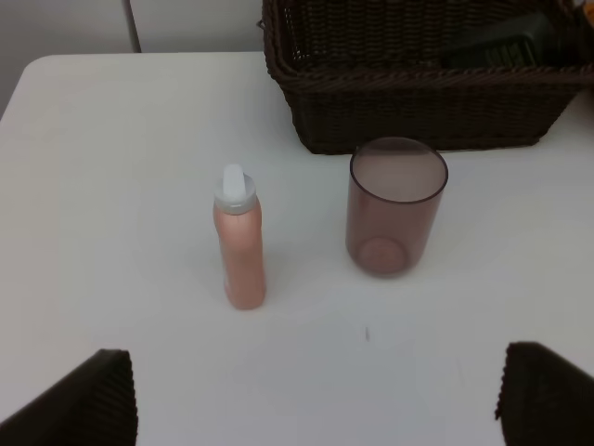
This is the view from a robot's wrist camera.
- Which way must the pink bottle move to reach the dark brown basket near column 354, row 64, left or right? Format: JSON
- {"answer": "right"}
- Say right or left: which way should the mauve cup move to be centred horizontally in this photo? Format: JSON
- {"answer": "left"}
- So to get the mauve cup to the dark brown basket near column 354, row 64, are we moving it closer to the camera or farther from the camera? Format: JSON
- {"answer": "farther"}
